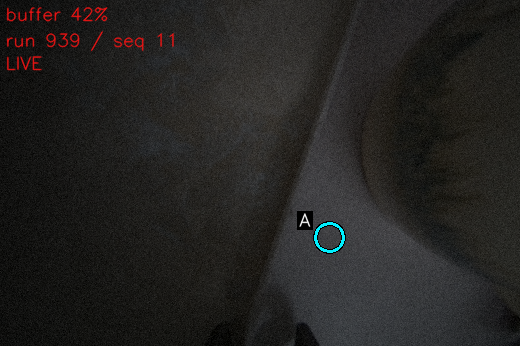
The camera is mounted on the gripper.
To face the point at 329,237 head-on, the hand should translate 32 millimeters to the right and 22 millimeters up.
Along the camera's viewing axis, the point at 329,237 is 103 millimeters out.
